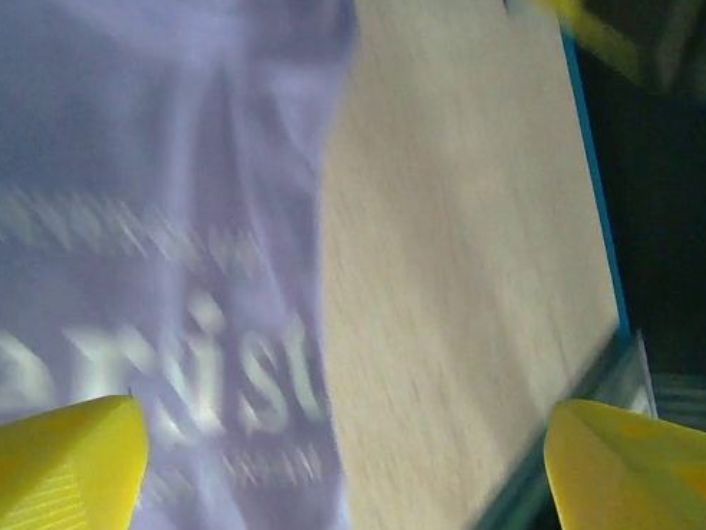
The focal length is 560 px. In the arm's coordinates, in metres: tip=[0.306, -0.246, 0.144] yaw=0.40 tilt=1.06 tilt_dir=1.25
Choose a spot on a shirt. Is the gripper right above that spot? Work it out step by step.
Shirt: pixel (93, 165)
Going straight down, the gripper lands at: (74, 396)
Offset right in the image ~ -0.003 m
Offset up in the image ~ 0.069 m
Image right, in the arm's axes = (cos(yaw), sin(yaw)) = (cos(0.40), sin(0.40)) = (0.921, 0.389)
Image up, in the arm's axes = (-sin(yaw), cos(yaw)) = (-0.389, 0.921)
Move = offset right * image right + offset up * image up = -0.003 * (0.921, 0.389) + 0.069 * (-0.389, 0.921) = (-0.030, 0.062) m
New position = tip + move = (0.306, -0.246) + (-0.030, 0.062) = (0.276, -0.184) m
Length of the move = sqrt((-0.030)**2 + 0.062**2) = 0.069 m
Lined up (within 0.02 m)? 0.069 >= 0.02, so no
